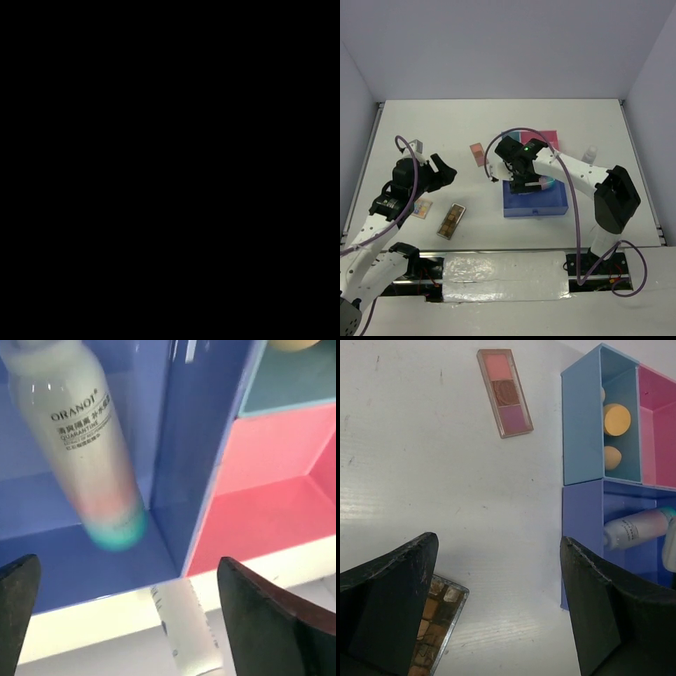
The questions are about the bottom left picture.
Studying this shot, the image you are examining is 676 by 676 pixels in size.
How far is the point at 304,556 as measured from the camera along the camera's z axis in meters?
0.549

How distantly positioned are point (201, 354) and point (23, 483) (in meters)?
0.140

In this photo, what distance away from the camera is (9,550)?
25.6 centimetres

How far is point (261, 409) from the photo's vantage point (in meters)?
0.152

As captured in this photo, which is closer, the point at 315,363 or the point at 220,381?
the point at 220,381

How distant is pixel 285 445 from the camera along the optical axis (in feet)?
0.977

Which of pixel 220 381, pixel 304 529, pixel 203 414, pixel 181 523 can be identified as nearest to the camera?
pixel 220 381

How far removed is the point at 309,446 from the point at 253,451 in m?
0.058

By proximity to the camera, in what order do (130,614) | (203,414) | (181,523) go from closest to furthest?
1. (203,414)
2. (181,523)
3. (130,614)

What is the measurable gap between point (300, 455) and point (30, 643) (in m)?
0.407

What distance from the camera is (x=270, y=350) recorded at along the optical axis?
18.0 cm

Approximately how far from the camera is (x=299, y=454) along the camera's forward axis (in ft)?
1.034

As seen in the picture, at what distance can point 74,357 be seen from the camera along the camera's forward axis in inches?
5.43

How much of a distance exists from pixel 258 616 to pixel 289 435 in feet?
0.723

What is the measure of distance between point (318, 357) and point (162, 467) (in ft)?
0.371

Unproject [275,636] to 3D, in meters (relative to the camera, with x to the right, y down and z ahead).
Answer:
(0.027, 0.032, 0.087)

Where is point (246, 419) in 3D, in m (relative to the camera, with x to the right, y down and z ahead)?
(0.033, -0.038, 0.152)

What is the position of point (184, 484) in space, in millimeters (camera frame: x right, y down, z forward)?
(10, -14, 214)

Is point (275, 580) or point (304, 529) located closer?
point (304, 529)

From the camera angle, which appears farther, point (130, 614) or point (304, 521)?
point (130, 614)

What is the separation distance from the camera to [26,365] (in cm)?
13.0

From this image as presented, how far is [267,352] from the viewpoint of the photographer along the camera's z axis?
17.9cm

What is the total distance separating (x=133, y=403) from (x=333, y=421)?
0.179 meters
